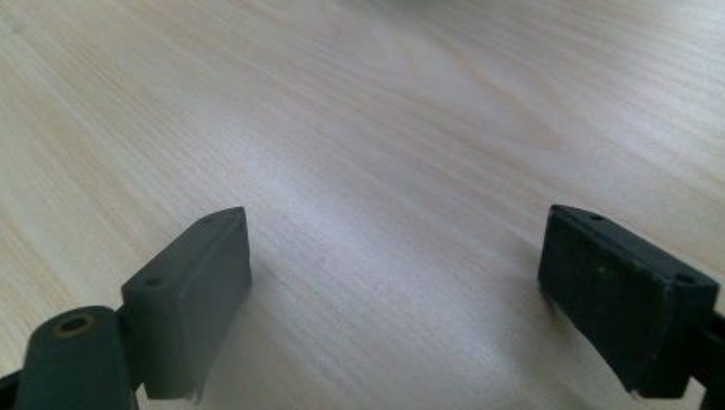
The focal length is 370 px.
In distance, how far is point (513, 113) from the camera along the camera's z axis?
0.132m

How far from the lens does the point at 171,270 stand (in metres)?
0.065

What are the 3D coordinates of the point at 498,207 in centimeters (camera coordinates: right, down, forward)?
(4.2, 0.1, 11.4)

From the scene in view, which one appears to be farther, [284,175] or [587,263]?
[284,175]

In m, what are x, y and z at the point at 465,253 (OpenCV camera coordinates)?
(0.030, 0.014, 0.107)

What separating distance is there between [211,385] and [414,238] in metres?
0.067

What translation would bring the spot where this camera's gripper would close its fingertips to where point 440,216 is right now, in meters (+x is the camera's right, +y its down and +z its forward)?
(0.015, -0.005, 0.001)

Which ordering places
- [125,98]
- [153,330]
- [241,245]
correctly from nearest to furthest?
1. [153,330]
2. [241,245]
3. [125,98]

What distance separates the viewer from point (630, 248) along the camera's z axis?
6.8cm

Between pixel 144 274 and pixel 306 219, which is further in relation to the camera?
pixel 306 219

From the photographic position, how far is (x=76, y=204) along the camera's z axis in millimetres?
117

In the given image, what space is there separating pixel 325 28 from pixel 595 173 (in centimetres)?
11.6

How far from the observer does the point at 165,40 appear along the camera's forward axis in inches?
6.02

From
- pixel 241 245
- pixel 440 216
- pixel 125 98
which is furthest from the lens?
pixel 125 98

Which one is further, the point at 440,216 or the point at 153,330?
the point at 440,216

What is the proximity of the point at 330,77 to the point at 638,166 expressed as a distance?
0.362 ft

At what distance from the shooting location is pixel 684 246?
10.7 cm

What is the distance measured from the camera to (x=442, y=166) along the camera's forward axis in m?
0.122

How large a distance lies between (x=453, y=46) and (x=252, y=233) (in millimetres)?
107

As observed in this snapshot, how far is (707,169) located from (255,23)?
0.175 meters

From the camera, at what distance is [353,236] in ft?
0.363

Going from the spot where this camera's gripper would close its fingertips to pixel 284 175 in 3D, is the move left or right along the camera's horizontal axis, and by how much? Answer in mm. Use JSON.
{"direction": "left", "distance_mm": 34}

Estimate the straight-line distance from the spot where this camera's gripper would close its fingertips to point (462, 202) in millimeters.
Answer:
25

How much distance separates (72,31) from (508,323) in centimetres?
20.2

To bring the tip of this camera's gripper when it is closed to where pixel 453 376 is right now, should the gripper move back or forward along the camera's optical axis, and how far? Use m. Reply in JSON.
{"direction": "back", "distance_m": 0.020}

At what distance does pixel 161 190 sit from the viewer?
11.9 centimetres

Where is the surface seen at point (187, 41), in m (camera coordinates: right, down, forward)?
(-0.072, -0.068, 0.152)
